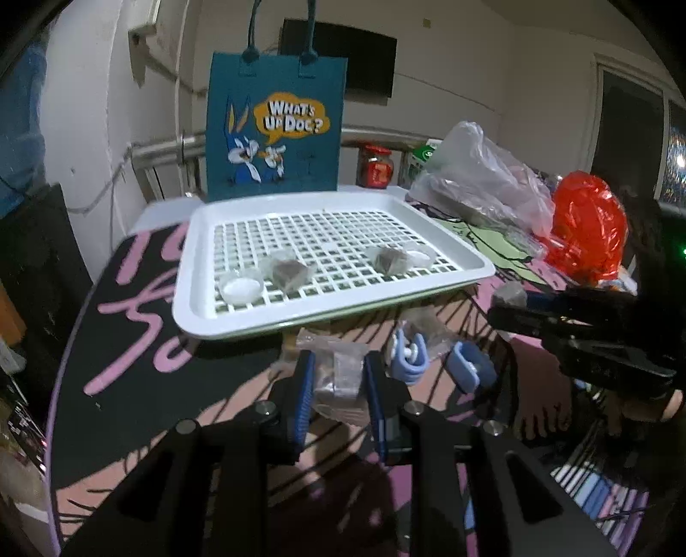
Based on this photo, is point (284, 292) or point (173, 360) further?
point (284, 292)

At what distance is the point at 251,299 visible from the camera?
0.213 meters

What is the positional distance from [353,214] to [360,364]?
31.9cm

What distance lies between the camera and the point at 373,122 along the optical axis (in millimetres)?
1532

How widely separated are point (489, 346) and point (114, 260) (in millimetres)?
457

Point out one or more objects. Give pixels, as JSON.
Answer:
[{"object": "red bag", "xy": [588, 227]}, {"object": "white grid tray", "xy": [201, 239]}]

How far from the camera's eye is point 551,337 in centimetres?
11.6

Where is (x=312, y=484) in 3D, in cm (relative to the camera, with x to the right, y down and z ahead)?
(-1.5, 10.7, 11.5)

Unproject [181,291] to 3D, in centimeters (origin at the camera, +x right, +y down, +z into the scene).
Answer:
(-12.2, 0.2, 17.8)

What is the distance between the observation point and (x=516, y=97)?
1552 millimetres

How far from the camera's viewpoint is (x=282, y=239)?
307 millimetres

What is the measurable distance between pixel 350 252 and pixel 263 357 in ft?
0.526

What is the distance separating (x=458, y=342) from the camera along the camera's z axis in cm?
18.6

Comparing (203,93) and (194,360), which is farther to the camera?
(203,93)

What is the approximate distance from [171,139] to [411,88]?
5.791 ft

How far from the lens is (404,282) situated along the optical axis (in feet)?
0.691

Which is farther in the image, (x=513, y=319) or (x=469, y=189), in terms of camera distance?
(x=469, y=189)

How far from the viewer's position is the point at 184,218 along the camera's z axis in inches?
14.76
